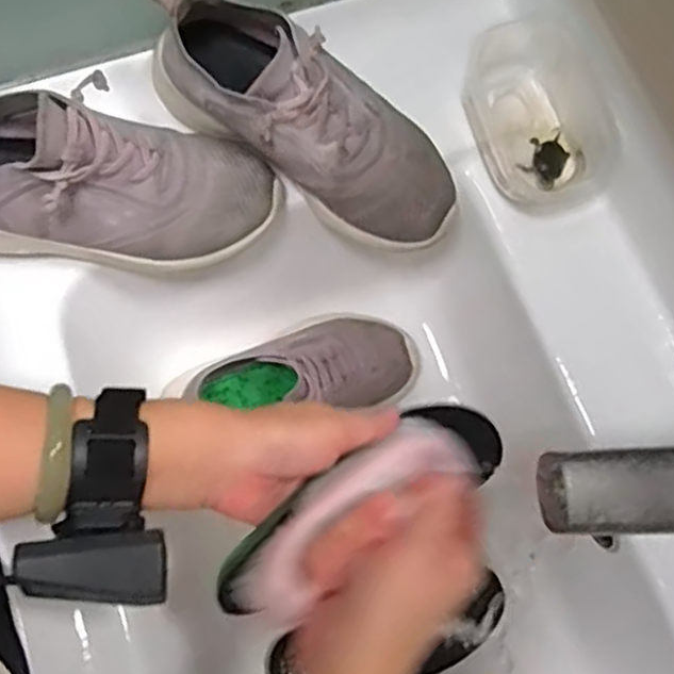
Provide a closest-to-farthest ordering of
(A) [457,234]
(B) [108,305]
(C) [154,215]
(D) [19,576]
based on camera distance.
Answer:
1. (D) [19,576]
2. (C) [154,215]
3. (B) [108,305]
4. (A) [457,234]

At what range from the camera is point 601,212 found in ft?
1.77

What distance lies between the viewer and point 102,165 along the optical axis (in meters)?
0.42

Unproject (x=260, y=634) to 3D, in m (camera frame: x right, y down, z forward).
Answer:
(-0.053, 0.202, 0.521)

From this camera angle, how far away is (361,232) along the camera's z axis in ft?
1.62

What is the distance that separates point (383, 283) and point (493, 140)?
146mm

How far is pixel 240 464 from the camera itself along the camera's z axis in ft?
1.25

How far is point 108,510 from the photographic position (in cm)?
36.3

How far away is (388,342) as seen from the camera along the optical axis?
59.9 cm

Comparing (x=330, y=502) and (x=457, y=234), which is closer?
(x=330, y=502)

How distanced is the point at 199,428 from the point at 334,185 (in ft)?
0.61

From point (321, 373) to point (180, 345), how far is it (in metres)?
0.12

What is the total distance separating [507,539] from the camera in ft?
1.99

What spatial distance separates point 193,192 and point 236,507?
0.20 metres

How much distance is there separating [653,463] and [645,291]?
0.25m

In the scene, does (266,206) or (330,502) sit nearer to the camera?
(330,502)

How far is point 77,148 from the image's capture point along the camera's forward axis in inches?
15.90

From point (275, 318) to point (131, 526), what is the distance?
0.913 feet

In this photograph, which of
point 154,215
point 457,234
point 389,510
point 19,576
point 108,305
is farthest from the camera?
point 457,234

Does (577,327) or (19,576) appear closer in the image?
(19,576)

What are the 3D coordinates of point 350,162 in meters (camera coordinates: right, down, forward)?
(0.009, -0.113, 0.472)

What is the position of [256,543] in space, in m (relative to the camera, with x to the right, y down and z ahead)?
(-0.045, 0.112, 0.411)

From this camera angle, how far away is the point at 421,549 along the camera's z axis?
35.1 cm
